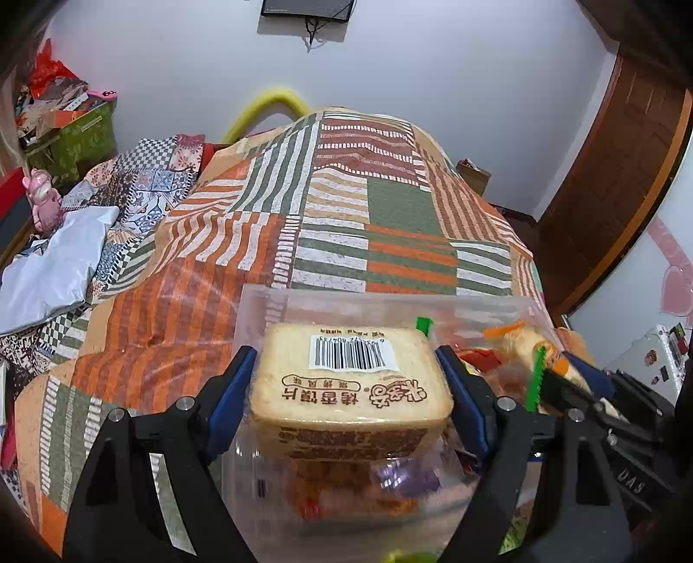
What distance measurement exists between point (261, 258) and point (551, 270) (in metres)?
2.111

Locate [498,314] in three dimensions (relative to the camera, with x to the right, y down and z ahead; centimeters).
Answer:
(12.5, 2.9, 19.4)

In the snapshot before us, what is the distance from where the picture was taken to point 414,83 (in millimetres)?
1085

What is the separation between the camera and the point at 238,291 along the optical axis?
0.772 feet

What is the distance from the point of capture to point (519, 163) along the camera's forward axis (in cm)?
149.7

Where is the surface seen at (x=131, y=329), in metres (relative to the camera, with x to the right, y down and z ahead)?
(-0.204, 0.047, 0.186)

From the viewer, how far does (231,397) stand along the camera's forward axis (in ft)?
0.259

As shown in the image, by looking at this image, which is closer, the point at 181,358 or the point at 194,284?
the point at 181,358

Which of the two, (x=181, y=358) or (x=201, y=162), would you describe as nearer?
(x=181, y=358)

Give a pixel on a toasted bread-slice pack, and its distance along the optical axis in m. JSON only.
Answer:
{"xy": [351, 390], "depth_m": 0.084}

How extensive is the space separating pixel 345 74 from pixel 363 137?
0.959 metres

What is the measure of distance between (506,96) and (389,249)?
1.636 m

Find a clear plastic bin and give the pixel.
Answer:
[260, 303]

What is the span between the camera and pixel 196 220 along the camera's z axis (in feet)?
0.954

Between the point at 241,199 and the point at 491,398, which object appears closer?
the point at 491,398

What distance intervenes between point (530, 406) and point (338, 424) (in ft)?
0.365

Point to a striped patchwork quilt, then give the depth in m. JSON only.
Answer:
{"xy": [347, 208], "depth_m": 0.342}

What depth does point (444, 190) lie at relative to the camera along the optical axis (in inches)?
16.66

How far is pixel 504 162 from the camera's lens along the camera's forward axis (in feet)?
4.894

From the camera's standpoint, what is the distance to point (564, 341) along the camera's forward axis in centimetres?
28.1
